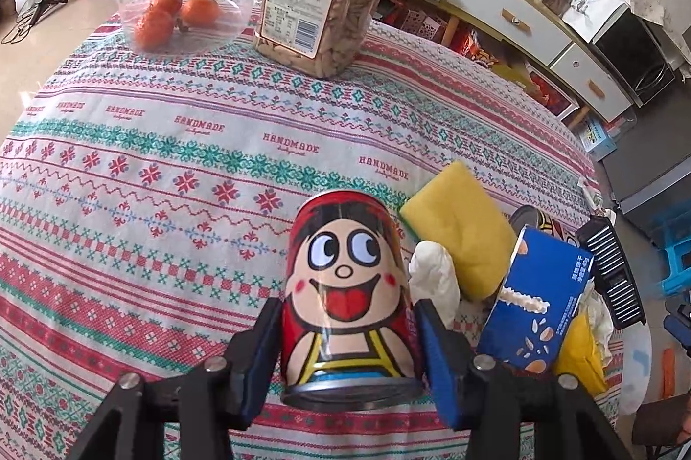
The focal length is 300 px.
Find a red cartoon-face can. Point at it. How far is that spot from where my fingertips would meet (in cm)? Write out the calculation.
Where the fingertips would meet: at (347, 308), depth ≈ 13.1 cm
Red cartoon-face can: at (351, 354), depth ≈ 8.2 cm
Ahead = object depth − fingertip depth = 8.2 − 13.1 = -4.9 cm
Right of the fingertips ≈ 0.1 cm
Down from the fingertips ≈ 0.1 cm
Total distance = √(ahead² + right² + down²) = √((-4.9)² + 0.1² + 0.1²) = 4.9 cm
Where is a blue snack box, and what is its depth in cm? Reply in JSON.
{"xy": [544, 283], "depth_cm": 16.3}
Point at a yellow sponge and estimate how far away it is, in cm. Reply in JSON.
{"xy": [452, 212], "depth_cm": 18.9}
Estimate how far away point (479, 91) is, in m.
0.318
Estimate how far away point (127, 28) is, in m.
0.184
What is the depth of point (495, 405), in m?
0.057
